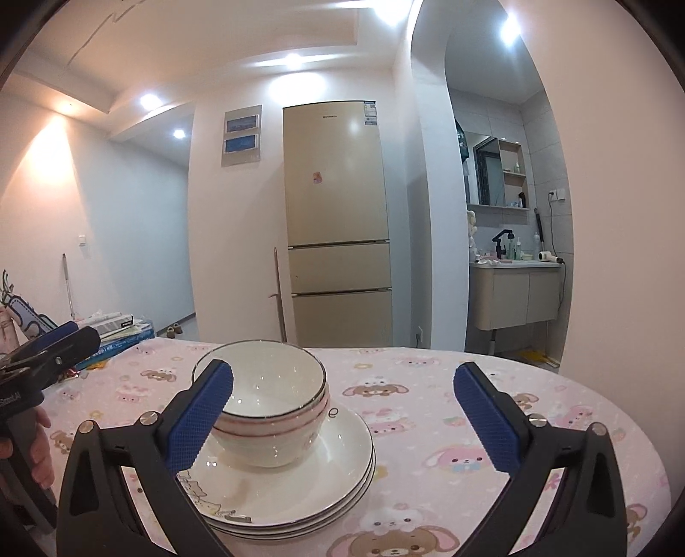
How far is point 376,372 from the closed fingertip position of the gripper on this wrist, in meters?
0.349

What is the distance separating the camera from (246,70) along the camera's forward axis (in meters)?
1.501

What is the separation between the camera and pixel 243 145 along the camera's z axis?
5.629ft

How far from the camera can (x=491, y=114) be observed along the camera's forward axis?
1.658 m

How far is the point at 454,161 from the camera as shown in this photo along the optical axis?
1.321 meters

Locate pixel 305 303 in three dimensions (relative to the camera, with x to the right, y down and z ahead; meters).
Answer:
(-0.186, 0.088, 1.367)

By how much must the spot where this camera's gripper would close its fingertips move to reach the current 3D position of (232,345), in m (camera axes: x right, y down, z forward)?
(-0.111, 0.024, 0.118)

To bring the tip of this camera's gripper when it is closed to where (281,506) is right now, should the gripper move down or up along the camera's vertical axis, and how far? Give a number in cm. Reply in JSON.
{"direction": "down", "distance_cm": 14.9}

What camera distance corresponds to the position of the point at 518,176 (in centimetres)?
170.7

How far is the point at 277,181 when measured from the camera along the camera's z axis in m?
1.755

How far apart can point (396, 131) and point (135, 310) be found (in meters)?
3.261

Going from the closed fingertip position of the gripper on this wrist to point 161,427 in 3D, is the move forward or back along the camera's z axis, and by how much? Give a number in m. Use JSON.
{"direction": "back", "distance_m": 0.073}

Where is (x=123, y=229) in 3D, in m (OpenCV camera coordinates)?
(-2.477, -0.643, 2.192)

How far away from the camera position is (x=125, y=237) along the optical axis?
7.306 feet

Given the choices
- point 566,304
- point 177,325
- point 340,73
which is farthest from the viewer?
point 177,325

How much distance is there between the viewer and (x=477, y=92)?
63.94 inches

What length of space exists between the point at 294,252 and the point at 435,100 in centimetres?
128.3

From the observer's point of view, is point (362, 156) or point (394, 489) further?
point (362, 156)

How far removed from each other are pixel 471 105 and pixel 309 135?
60.57 inches

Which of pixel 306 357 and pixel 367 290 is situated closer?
pixel 306 357

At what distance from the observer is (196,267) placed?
6.064 ft

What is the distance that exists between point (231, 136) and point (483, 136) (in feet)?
6.677

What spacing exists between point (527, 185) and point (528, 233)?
1.381ft

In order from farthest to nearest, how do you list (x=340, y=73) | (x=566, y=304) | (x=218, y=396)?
(x=340, y=73)
(x=566, y=304)
(x=218, y=396)

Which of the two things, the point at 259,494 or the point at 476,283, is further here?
the point at 476,283

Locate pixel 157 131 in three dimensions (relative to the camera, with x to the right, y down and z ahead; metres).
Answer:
(-2.052, -1.724, 2.018)

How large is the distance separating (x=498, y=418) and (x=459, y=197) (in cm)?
153.9
